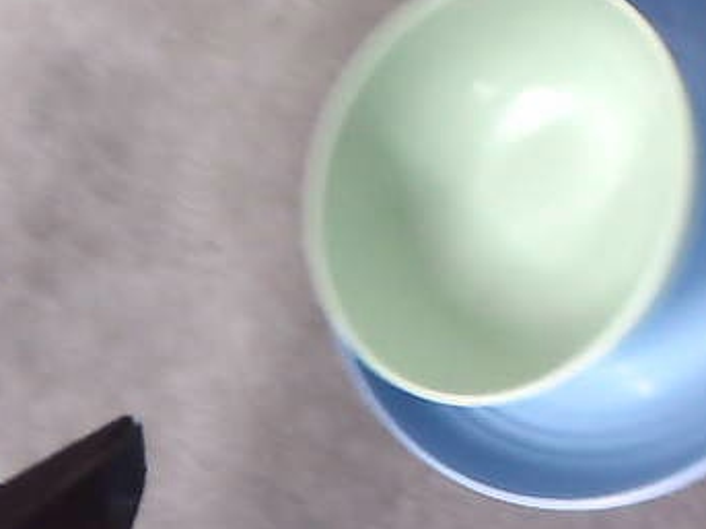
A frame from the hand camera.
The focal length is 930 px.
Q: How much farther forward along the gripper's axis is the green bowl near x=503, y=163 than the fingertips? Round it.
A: 22 centimeters
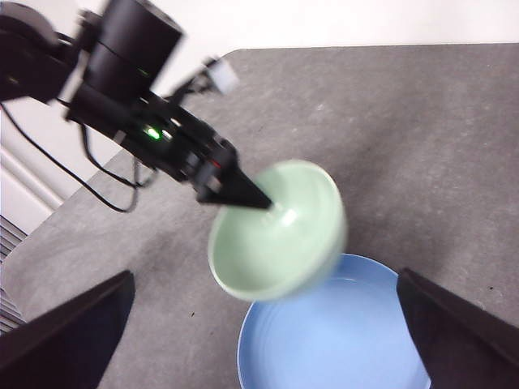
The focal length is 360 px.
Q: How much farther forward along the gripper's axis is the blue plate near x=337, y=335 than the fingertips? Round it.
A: 20 centimeters
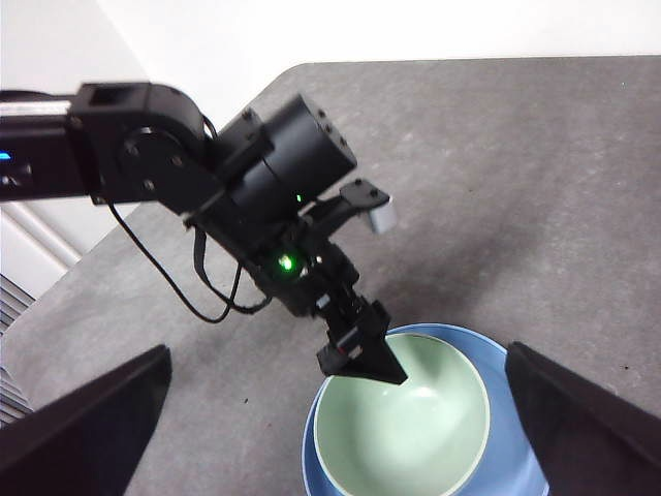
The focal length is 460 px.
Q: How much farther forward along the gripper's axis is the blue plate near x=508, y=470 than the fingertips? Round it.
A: 16 centimeters
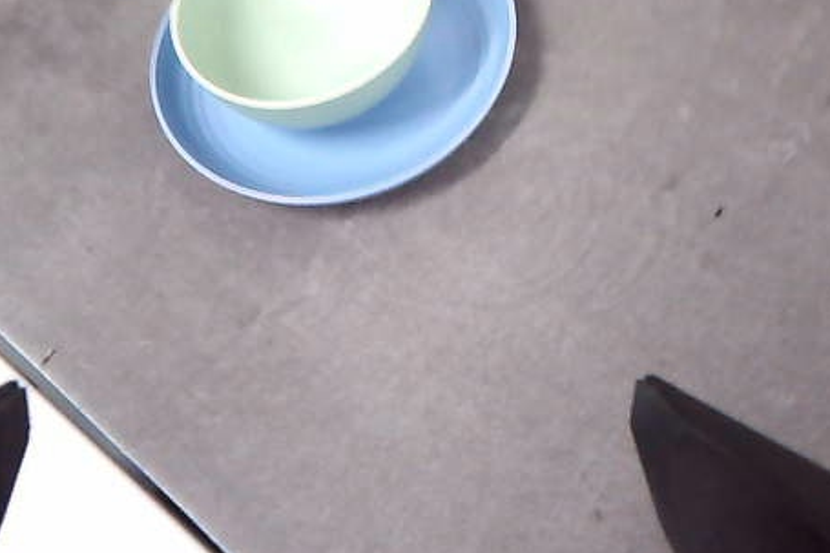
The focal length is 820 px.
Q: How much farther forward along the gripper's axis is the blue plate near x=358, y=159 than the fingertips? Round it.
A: 30 centimeters
